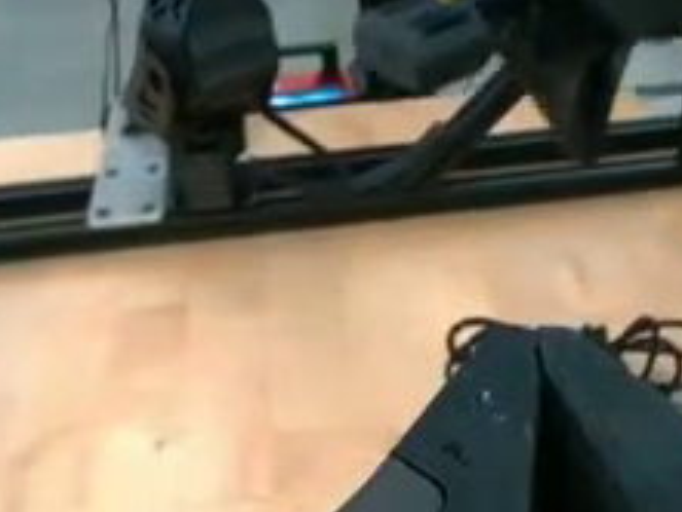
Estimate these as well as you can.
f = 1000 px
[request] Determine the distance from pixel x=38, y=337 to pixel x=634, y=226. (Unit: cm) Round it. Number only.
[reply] 41
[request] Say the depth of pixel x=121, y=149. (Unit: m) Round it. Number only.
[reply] 0.78
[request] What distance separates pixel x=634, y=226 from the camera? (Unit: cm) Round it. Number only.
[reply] 70
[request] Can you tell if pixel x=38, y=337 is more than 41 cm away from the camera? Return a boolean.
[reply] True
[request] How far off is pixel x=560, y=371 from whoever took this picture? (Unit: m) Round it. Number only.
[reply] 0.09
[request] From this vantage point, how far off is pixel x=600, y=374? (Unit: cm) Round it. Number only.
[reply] 9
